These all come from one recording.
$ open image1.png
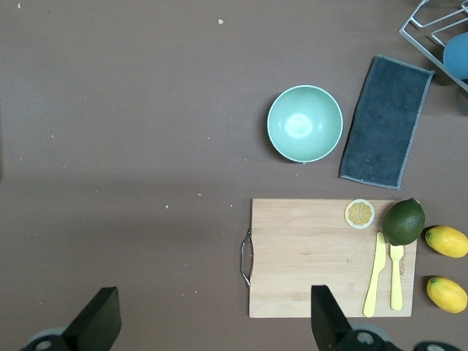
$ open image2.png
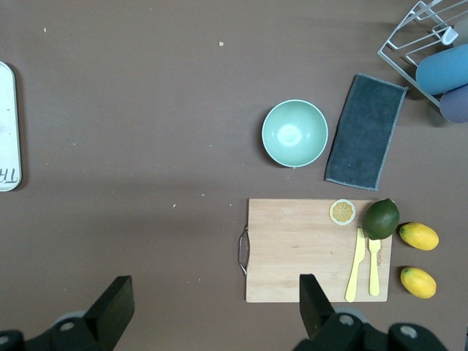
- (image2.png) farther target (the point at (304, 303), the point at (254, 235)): The point at (254, 235).
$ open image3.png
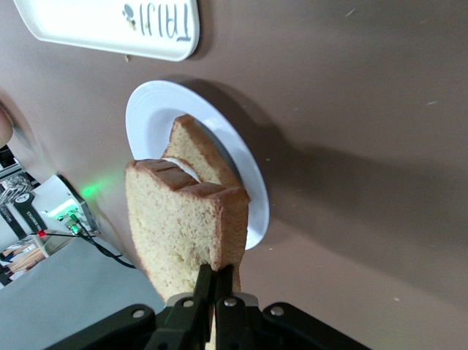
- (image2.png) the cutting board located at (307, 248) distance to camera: 62.8 cm.
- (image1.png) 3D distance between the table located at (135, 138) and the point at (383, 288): 56.4 cm.
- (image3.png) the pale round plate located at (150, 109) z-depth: 31.4 cm.
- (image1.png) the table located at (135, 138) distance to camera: 60.8 cm.
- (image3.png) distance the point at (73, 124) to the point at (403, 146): 60.6 cm.
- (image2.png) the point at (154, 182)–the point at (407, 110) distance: 57.8 cm.
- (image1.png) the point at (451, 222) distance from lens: 64.5 cm.
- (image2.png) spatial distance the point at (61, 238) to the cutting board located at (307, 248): 53.9 cm.
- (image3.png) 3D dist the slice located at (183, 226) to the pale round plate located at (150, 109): 18.5 cm.
